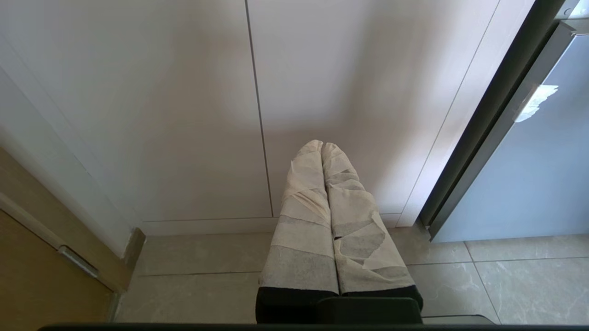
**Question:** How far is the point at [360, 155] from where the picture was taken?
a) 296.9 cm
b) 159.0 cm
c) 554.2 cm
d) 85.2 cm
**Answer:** d)

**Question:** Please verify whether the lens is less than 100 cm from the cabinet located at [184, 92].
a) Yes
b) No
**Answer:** a)

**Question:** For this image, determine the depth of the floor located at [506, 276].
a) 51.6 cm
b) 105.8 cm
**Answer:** b)

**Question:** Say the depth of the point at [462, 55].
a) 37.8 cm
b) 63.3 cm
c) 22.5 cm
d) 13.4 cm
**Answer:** b)

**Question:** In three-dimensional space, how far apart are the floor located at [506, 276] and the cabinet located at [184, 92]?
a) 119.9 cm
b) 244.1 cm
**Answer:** a)

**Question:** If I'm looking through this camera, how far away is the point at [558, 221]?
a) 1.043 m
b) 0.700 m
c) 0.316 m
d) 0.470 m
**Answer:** a)

